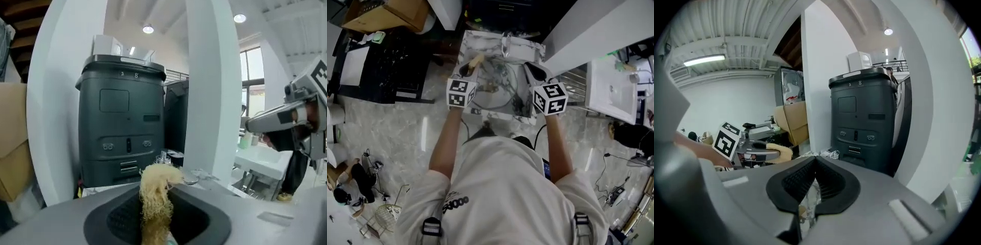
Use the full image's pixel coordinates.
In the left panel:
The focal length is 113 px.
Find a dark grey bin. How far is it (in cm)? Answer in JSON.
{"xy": [121, 126], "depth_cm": 60.3}
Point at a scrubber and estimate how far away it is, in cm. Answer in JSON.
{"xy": [157, 200], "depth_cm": 9.0}
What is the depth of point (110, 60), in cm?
48.7
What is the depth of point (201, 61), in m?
0.550
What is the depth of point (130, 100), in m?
0.608
